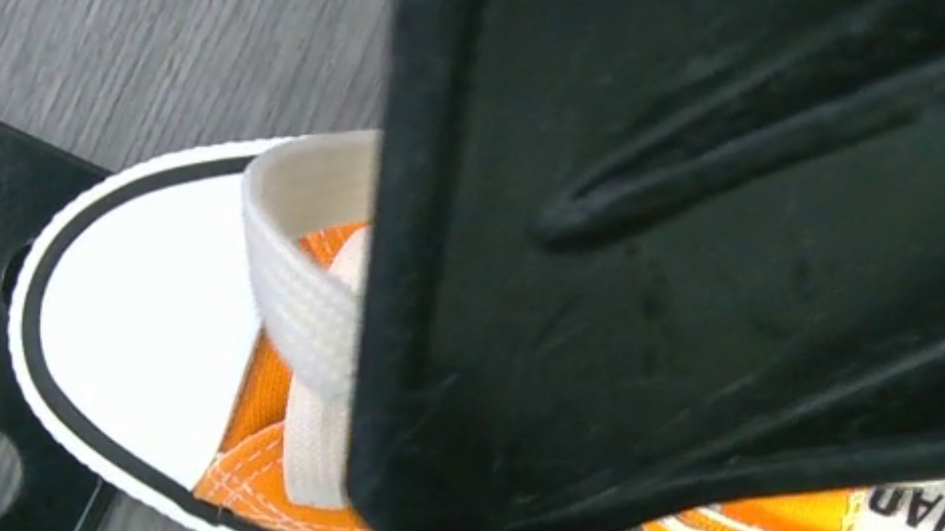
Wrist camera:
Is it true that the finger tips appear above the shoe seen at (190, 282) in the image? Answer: no
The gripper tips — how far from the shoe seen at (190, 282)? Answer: 78 millimetres
